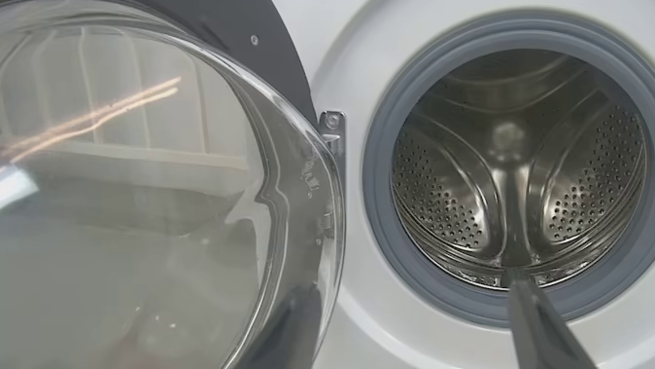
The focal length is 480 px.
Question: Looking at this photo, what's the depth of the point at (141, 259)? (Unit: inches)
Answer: 12.1 in.

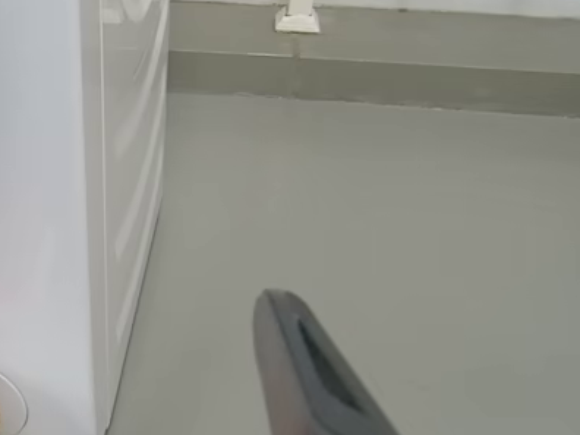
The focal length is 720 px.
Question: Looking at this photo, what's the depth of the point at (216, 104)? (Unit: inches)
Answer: 48.5 in.

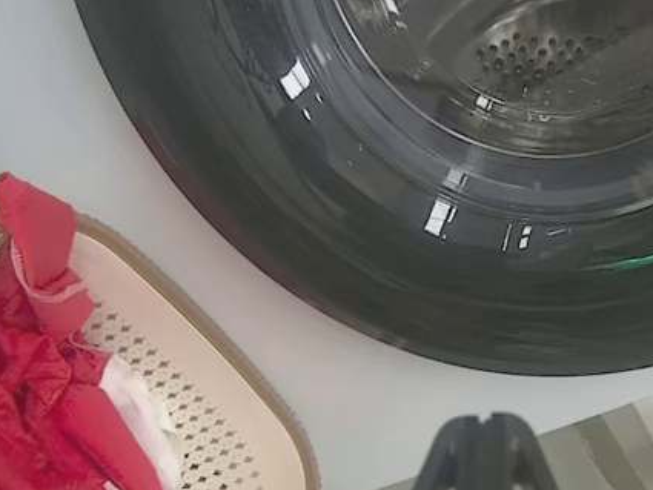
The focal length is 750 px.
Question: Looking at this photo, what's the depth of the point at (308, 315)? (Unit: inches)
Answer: 21.8 in.

